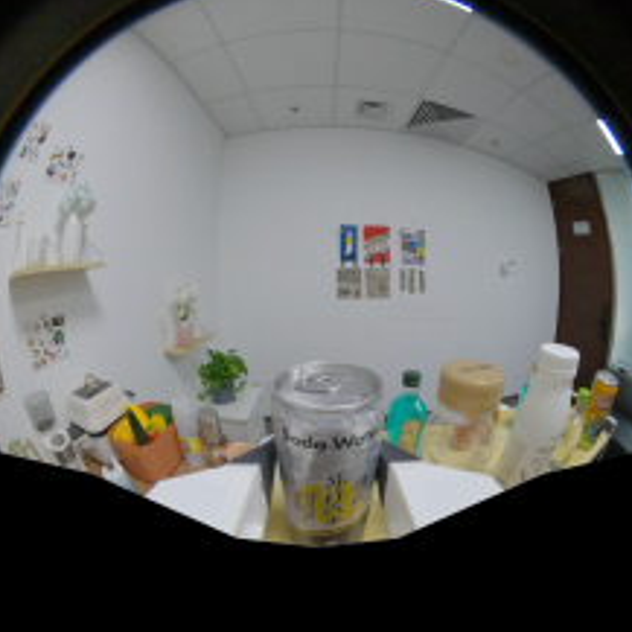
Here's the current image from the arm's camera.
measured depth of the soda can at pixel 327,447:
8.7 cm
pixel 505,286 or the jar at pixel 470,412 farther away:
Pixel 505,286
pixel 120,409 distance from viewpoint:
54.3 cm
which farther pixel 310,438 or pixel 356,324:
Pixel 356,324
pixel 359,228 observed depth:
183.4 cm
pixel 182,164 distance from viewpoint:
115.8 cm
distance camera to pixel 371,350:
198.2 cm
pixel 310,438 ↔ pixel 505,286 distance:
251.5 cm
